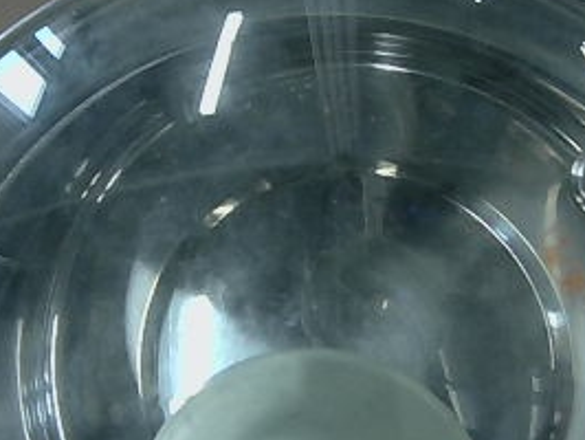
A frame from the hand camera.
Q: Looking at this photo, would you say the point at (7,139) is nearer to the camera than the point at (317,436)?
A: No
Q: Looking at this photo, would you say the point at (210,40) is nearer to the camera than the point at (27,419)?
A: Yes
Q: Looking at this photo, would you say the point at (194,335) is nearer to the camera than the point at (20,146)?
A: No
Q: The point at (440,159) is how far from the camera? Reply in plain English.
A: Approximately 0.301 m.
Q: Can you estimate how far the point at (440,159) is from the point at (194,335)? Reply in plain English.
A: They're about 0.093 m apart.
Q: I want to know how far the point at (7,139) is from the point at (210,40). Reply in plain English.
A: 0.054 m
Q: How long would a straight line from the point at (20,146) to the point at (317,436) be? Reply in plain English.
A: Looks like 0.113 m.
